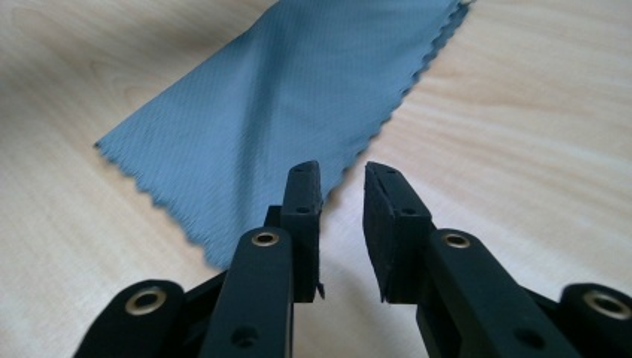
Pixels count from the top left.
Is the cloth at (283, 105) more distant from the camera than 30 cm? -> no
Is it the case that the spot at (428, 58) is closer to the camera than the spot at (501, 257)? -> no
Is distance camera to the spot at (523, 33) smaller than 39 cm? -> yes
distance the spot at (501, 257) and the cloth at (283, 105)
Round it. Tell me briefly. -> Close to 13 cm.
How far is the spot at (428, 58) away from the spot at (121, 109)? Round it. Tell me briefly. -> Around 19 cm.
How far away does the spot at (121, 109) sit from the point where this was shot? Round it. Tell me briefly. -> 19 cm.
